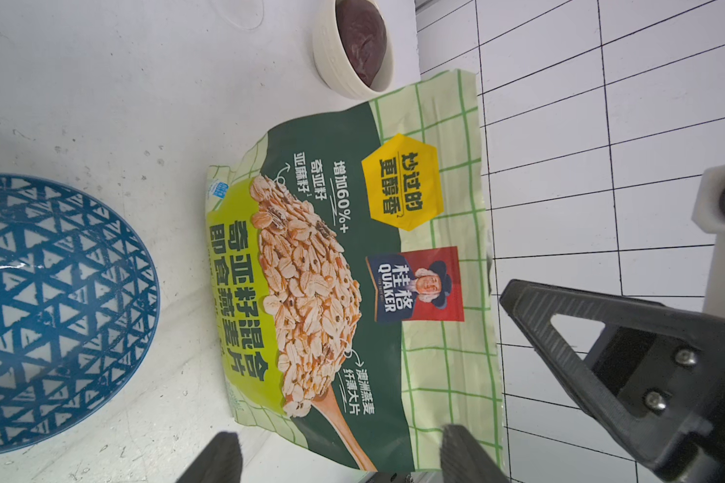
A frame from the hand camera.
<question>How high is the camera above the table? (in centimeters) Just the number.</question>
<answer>25.9</answer>
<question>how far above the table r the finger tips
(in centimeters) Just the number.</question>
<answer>19.2</answer>
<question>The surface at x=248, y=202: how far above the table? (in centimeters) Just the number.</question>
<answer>7.9</answer>
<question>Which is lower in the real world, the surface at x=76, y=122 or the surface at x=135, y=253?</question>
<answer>surface at x=76, y=122</answer>
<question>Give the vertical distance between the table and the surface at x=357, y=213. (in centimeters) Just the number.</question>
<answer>14.6</answer>
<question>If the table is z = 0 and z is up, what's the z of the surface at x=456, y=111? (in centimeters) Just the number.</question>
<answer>20.1</answer>
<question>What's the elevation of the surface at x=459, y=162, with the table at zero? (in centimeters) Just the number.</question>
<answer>20.1</answer>
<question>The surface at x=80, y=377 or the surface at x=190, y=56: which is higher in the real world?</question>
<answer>surface at x=80, y=377</answer>
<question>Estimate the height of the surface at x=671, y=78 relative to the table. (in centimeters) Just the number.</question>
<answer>31.7</answer>
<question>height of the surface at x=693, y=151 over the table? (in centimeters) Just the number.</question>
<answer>33.1</answer>
